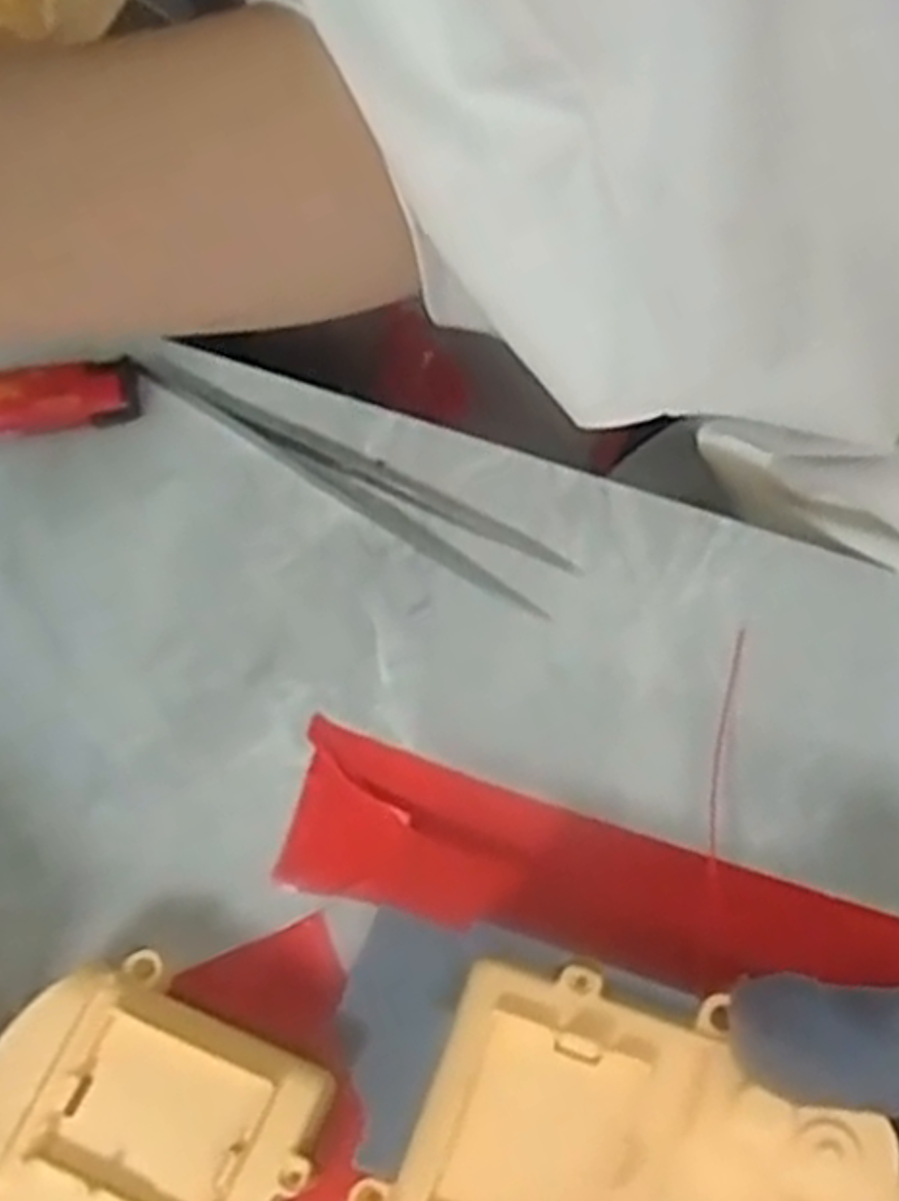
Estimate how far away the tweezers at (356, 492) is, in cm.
35.9
